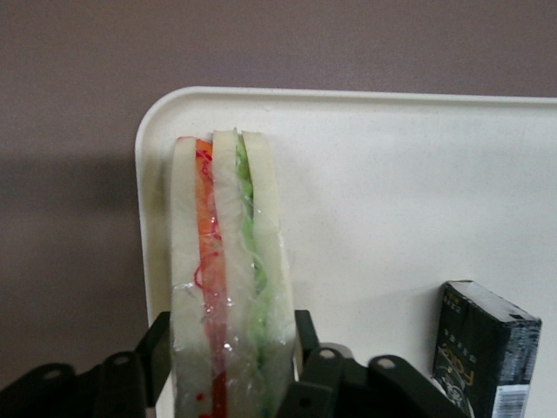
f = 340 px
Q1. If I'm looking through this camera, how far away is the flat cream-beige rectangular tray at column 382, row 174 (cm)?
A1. 20.4 cm.

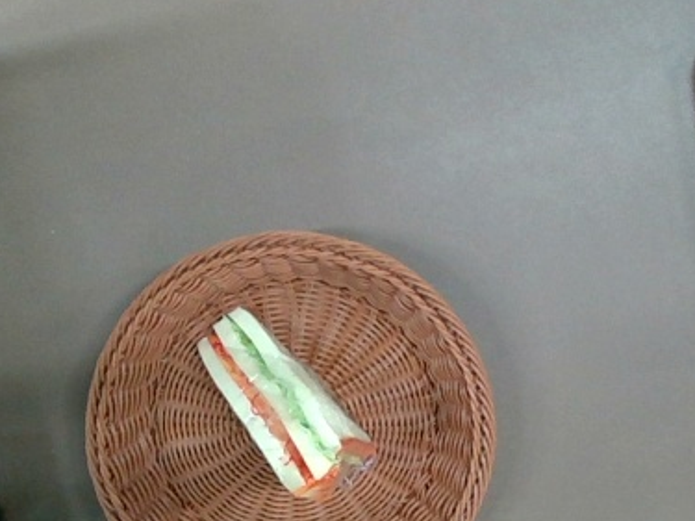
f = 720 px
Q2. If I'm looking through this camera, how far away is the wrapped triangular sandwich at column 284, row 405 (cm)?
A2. 46.7 cm.

